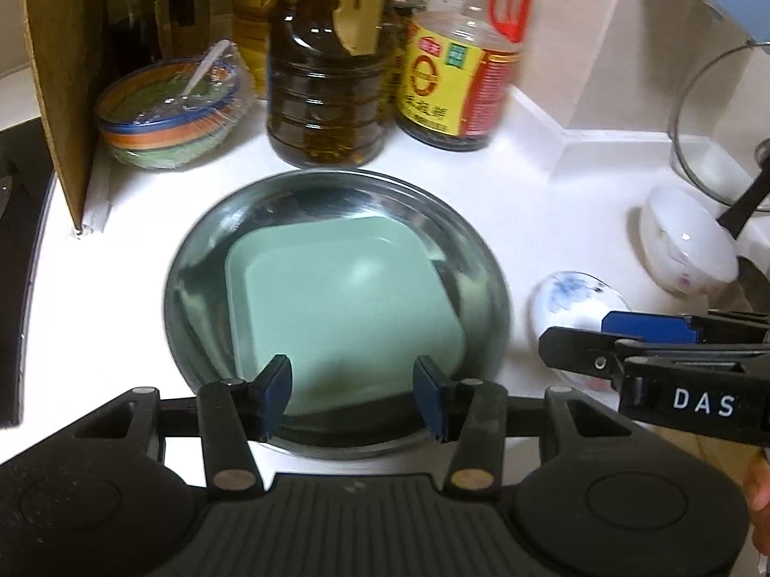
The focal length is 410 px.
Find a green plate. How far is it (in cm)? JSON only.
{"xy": [350, 299], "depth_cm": 27.2}
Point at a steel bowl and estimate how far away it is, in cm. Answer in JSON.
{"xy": [325, 194], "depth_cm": 30.1}
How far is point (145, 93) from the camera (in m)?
0.351
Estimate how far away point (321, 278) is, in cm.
28.0
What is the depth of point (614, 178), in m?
0.421
